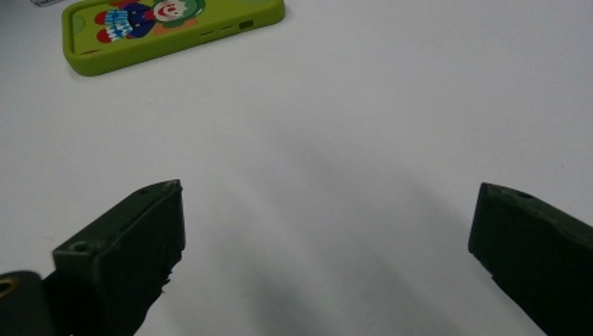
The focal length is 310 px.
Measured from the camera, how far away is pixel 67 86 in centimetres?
19.4

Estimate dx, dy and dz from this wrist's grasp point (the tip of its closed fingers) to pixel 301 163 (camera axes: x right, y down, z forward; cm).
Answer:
(-0.6, -0.9, 4.3)

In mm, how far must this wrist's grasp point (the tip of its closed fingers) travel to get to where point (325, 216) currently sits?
31

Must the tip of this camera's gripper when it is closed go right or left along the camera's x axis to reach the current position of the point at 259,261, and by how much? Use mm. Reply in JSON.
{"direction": "left", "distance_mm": 24}

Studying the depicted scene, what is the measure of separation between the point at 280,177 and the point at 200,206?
4.0 centimetres

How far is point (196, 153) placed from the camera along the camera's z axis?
0.161m

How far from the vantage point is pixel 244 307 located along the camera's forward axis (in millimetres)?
119

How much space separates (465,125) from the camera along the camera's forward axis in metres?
0.165

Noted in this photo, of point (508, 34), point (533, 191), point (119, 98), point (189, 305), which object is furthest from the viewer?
point (508, 34)

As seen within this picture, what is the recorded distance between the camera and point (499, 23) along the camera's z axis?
0.713 ft

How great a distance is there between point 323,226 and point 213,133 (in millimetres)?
80

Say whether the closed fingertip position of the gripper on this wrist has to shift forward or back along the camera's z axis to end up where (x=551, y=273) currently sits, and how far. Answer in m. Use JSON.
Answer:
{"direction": "back", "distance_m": 0.045}

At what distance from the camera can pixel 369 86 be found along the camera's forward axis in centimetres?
18.4

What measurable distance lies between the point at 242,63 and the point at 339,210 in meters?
0.120

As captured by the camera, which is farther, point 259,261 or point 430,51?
point 430,51

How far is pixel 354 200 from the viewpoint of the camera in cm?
14.2

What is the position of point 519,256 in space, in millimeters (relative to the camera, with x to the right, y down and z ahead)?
(55, 22, 74)

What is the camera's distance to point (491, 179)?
0.146m

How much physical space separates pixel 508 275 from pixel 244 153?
12.1 centimetres

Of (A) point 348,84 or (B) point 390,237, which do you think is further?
(A) point 348,84

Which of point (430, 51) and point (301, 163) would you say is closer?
point (301, 163)

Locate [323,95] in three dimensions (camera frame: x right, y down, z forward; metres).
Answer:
(0.016, -0.043, 0.181)

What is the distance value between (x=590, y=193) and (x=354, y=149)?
0.359 feet

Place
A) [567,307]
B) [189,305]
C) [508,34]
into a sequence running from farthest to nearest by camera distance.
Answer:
[508,34]
[189,305]
[567,307]

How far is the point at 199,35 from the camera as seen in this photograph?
206 mm

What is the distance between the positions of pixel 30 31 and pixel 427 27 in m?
0.295

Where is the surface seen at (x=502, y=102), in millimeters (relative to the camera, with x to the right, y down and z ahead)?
(119, -37, 173)
